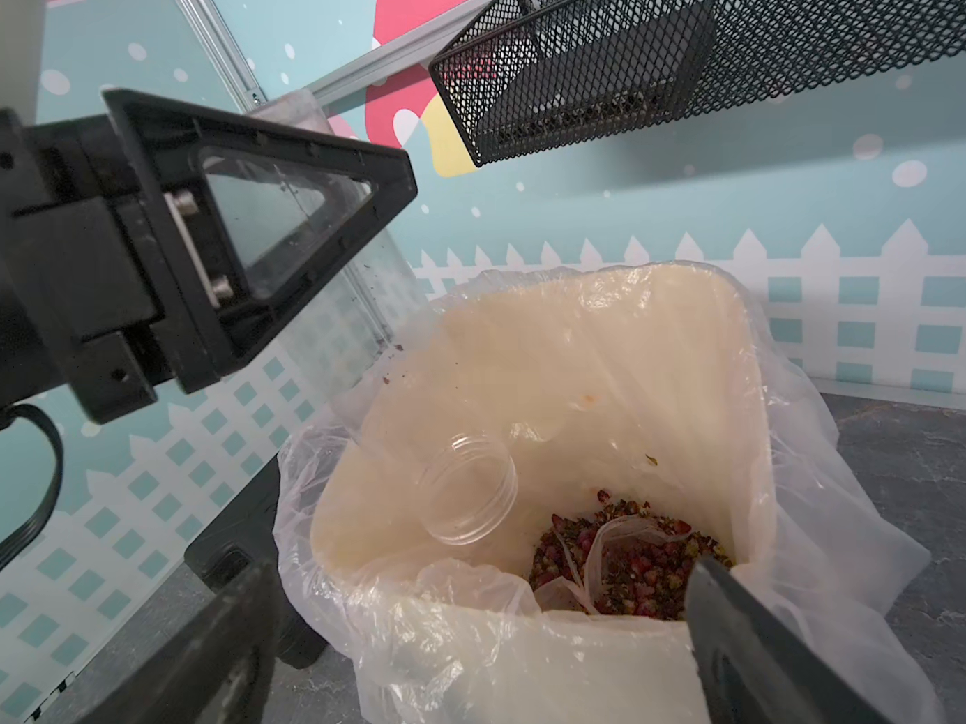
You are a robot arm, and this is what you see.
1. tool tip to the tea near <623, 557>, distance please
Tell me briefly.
Distance from the fingertips to the tea near <623, 557>: 14 inches.
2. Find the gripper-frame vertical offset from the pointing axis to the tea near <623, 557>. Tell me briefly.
The gripper should go 10 inches down.
